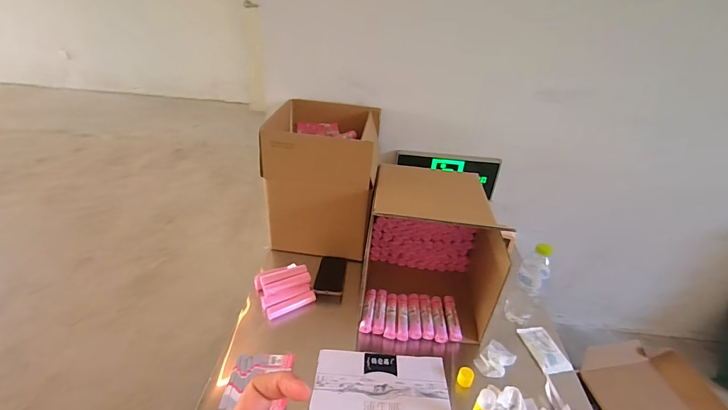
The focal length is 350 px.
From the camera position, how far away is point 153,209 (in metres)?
2.23

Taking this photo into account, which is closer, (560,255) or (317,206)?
(317,206)

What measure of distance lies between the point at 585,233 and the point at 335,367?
1456 millimetres

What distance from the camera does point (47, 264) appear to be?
5.594 ft

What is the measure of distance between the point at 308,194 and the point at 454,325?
512 millimetres

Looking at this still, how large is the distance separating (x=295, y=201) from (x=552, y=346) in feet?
2.49

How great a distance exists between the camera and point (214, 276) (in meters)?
1.77

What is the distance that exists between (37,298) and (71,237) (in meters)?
0.41

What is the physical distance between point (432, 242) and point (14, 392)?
155.0 cm

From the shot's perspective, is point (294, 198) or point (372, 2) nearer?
point (294, 198)

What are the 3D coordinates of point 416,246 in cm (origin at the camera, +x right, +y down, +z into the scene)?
(15.4, 12.4, 105.3)

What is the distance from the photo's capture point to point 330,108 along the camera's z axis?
1.13 m

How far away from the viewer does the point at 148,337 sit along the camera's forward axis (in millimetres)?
1488

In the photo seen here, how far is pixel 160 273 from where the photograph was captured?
1.76 m

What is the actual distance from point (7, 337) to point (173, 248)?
0.71 m

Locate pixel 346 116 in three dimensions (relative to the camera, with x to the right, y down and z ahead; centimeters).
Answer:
(-5.7, -28.3, 113.1)

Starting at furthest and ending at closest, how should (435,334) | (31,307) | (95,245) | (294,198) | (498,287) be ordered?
(95,245) > (31,307) > (294,198) > (435,334) > (498,287)

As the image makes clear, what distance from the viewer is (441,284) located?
110.6cm

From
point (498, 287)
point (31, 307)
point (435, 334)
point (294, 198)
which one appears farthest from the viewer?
point (31, 307)

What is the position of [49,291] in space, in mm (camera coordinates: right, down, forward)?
(-1422, 390, 1590)

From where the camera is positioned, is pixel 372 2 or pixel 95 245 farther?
pixel 95 245

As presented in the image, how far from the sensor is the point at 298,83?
4.184 ft

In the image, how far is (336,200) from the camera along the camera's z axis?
979 mm
